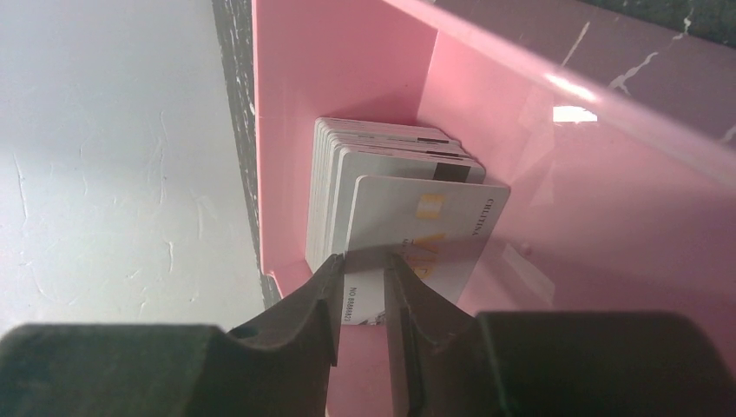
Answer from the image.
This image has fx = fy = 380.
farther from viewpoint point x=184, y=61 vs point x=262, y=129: point x=184, y=61
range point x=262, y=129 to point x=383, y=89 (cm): 5.1
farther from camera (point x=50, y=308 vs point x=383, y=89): point x=50, y=308
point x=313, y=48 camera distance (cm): 13.1
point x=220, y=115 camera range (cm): 67.0
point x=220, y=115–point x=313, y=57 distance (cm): 60.3
